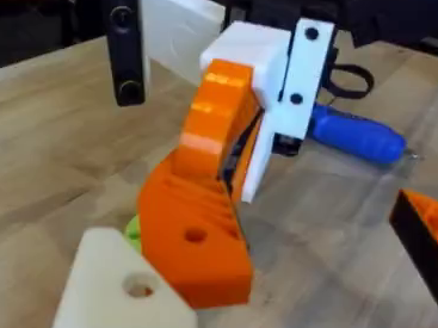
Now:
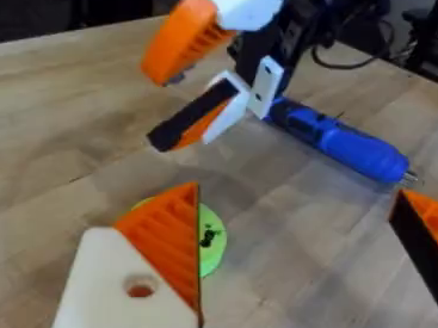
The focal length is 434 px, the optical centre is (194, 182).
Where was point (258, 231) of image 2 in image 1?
[259, 229]
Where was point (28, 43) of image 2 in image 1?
[15, 68]
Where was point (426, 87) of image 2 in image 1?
[419, 61]
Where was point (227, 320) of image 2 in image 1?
[234, 321]
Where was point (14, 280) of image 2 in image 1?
[21, 306]
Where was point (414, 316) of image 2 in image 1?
[424, 296]
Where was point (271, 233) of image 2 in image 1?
[272, 228]
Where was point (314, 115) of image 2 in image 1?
hidden
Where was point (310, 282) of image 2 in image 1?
[315, 273]
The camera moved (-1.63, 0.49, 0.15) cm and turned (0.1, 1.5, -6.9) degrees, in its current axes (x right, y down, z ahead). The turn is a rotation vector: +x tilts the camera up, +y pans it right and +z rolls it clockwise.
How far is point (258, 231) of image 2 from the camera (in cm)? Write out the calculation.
Match in image 1: (259, 229)
Lens distortion: small
Without the rotation = (259, 229) rotated by (-0.1, -1.5, 6.9) degrees = (241, 236)
Shift in x = 241 - 258 = -17 px
Pixels from centre = 241 - 194 = 47 px
Depth = (focal length * move right - pixels from centre * move ahead) / shift = (434 * (-1.63) - 47 * 0.15) / (-17) = (-707.42 - 7.05) / (-17) = -714.47 / (-17) = 42.0 cm
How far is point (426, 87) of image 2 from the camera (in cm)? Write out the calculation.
Match in image 1: (419, 61)
Lens distortion: small
Without the rotation = (419, 61) rotated by (-0.1, -1.5, 6.9) degrees = (417, 90)
Shift in x = 417 - 426 = -9 px, too small to triangulate
Depth ≈ 82.9 cm
